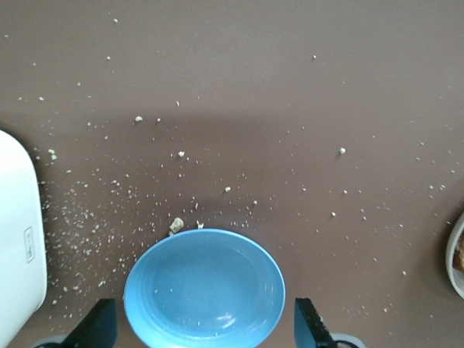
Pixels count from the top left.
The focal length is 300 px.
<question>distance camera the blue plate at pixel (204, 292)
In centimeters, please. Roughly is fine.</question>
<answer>39 cm</answer>
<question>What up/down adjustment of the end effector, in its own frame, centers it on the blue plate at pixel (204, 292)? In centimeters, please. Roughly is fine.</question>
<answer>down by 9 cm</answer>
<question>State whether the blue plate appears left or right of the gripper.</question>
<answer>left</answer>
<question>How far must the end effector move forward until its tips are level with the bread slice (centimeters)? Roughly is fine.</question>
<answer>21 cm</answer>
